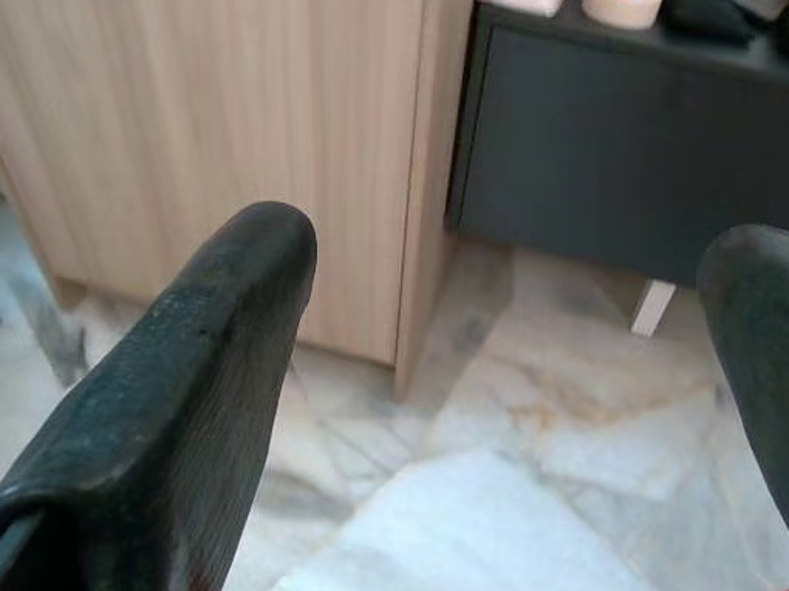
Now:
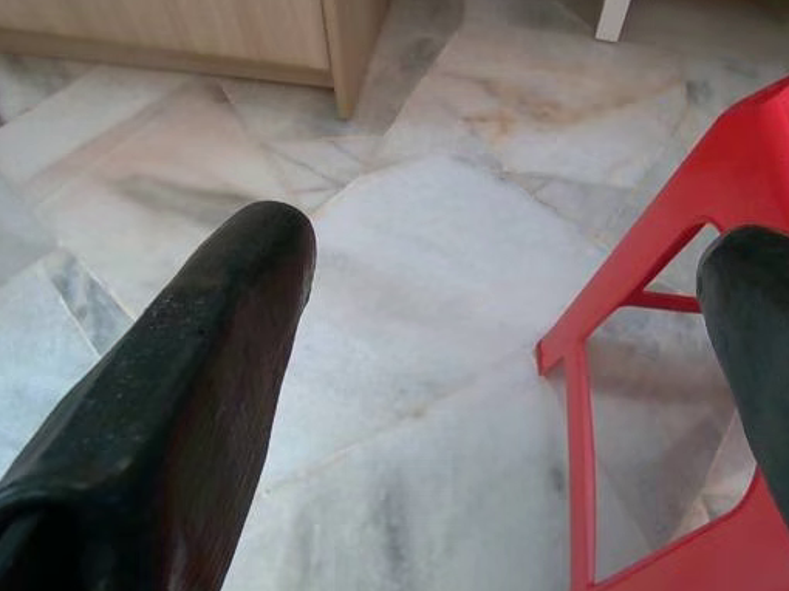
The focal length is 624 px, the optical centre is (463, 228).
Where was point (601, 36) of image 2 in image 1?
[636, 330]
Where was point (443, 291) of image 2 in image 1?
out of view
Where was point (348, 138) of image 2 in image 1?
[400, 420]
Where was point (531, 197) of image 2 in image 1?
[567, 504]
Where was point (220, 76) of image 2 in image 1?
hidden
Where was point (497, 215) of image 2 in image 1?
[534, 523]
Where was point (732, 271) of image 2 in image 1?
on the gripper
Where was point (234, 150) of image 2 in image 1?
[293, 424]
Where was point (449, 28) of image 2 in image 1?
[498, 308]
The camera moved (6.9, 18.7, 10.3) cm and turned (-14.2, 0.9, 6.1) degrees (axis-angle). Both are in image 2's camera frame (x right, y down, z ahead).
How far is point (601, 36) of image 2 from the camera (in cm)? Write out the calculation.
Same point in image 1: (636, 330)
Lens distortion: small
Without the rotation = (636, 330) rotated by (14.2, -0.9, -6.1) degrees = (626, 156)
Disparity in y = 156 − 36 = 120 px
Pixels from centre = 156 − 228 = -72 px
Depth = (focal length × move down − pixels from centre × move ahead) ÷ disparity = (624 × 18.7 − (-72) × 10.3) ÷ 120 = (11668.8 − (-741.6)) ÷ 120 = 12410.4 ÷ 120 = 103.4 cm
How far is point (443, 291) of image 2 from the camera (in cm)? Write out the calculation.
Same point in image 1: out of view, so can't triangulate
Depth ≈ 74.3 cm
